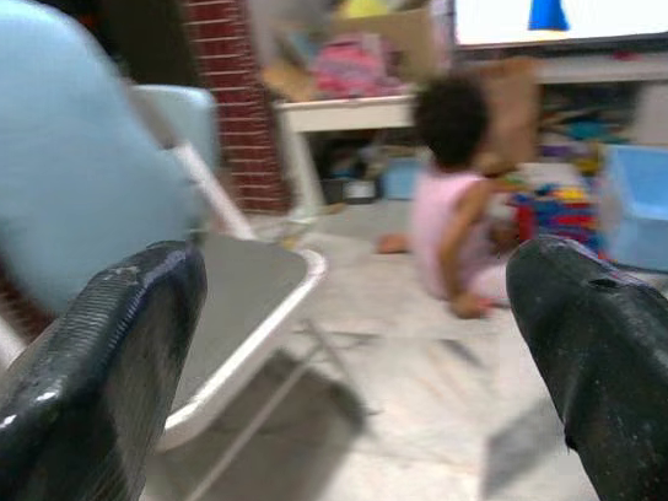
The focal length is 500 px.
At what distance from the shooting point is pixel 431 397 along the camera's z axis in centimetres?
104.5

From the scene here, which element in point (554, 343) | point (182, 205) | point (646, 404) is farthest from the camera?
point (182, 205)

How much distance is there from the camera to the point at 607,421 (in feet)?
0.239

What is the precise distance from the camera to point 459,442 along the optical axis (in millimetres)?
956

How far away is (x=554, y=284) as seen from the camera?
0.282 feet

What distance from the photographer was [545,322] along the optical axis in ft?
0.289

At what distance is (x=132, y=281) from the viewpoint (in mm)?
73

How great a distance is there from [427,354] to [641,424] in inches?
43.54

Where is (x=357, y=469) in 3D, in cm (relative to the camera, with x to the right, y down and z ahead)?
(4.3, 40.5, 94.0)

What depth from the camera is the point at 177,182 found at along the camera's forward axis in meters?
0.833

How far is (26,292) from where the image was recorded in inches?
28.34

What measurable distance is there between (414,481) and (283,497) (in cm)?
23.7

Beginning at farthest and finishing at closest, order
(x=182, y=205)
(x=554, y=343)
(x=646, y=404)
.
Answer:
(x=182, y=205)
(x=554, y=343)
(x=646, y=404)

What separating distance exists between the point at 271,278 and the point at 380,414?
16.23 inches

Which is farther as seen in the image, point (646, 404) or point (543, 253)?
point (543, 253)

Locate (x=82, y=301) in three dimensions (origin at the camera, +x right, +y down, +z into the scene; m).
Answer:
(-0.035, 0.007, 0.069)

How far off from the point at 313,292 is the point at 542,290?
684mm

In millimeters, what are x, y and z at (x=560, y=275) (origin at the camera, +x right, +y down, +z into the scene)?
(38, 4, 85)

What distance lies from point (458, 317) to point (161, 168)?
76.7cm

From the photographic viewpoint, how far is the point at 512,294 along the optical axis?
10.5 cm

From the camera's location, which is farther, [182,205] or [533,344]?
[182,205]

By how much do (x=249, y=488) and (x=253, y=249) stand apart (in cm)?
44.5
